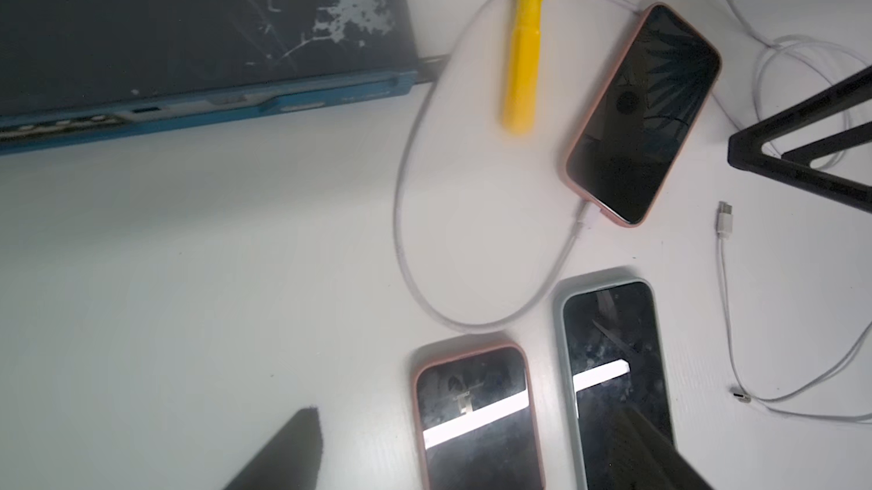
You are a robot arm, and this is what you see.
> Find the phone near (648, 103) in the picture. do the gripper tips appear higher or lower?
Lower
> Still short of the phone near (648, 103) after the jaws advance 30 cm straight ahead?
Nope
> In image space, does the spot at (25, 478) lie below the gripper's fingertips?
Yep
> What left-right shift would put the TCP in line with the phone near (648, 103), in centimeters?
13.3 cm right
